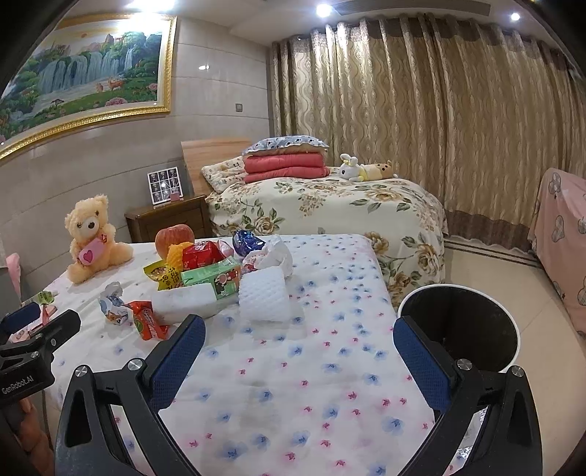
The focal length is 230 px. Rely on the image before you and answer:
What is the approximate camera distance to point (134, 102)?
3.421ft

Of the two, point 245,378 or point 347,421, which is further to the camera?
point 245,378

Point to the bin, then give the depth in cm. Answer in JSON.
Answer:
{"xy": [462, 326], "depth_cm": 30.0}

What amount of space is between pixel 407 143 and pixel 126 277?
82.06 inches

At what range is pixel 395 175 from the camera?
4.341 feet

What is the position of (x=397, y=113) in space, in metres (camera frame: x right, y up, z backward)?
(0.873, 1.203, -1.555)

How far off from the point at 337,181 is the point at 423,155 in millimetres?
975

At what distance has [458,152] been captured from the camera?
1389mm

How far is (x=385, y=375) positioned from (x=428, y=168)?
1.966m

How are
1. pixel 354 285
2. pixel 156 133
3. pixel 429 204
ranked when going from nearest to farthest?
pixel 354 285 < pixel 429 204 < pixel 156 133

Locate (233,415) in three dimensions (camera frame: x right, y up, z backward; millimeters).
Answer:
(-54, -136, -145)

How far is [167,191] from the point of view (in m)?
1.351

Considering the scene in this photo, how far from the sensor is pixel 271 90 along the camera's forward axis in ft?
6.982

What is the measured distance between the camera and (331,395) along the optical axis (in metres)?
0.162

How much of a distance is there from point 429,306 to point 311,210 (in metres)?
0.829

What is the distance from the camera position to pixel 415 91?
136.2cm

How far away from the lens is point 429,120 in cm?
144.1

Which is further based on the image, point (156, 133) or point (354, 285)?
point (156, 133)
